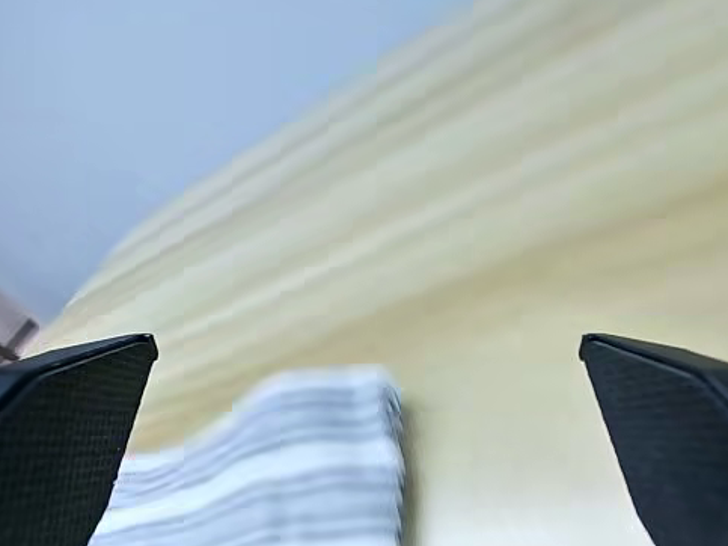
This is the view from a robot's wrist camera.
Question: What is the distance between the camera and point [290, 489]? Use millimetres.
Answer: Depth: 204 millimetres.

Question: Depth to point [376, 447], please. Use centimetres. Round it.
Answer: The camera is 19 centimetres from point [376, 447].

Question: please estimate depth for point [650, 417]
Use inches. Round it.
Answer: Somewhere near 3 inches.

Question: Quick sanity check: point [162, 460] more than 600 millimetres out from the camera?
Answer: No

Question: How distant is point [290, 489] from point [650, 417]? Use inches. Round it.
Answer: Roughly 7 inches in a straight line.

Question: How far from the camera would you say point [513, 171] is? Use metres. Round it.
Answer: It's roughly 0.31 metres from the lens.

